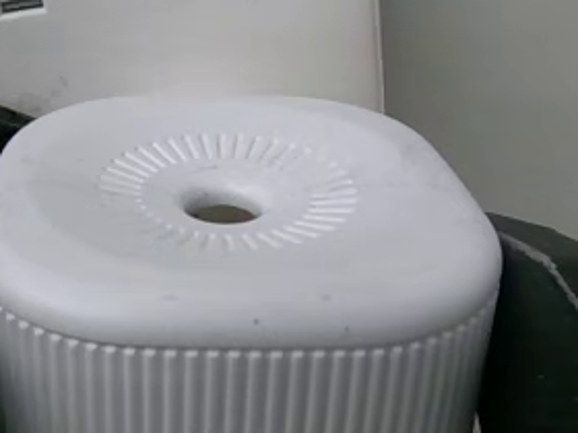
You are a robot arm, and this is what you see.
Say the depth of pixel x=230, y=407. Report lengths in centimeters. 7.1
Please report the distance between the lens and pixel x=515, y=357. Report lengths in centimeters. 8.6
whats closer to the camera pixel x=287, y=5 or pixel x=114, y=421 pixel x=114, y=421
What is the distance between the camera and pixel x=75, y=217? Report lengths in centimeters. 8.0
